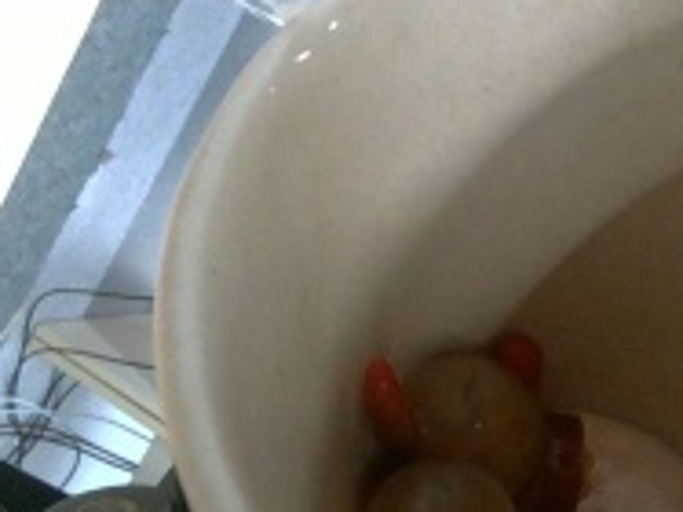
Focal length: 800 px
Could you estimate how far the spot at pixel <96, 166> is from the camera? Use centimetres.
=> 159.7 cm from the camera.
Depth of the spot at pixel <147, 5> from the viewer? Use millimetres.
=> Around 1472 mm.
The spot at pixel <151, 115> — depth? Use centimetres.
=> It's 164.5 cm away.
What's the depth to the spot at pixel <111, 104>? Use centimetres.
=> About 153.0 cm from the camera.
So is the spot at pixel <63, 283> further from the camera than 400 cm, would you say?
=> nope
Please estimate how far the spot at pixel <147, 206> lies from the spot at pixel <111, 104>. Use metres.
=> Straight line: 0.323 m.
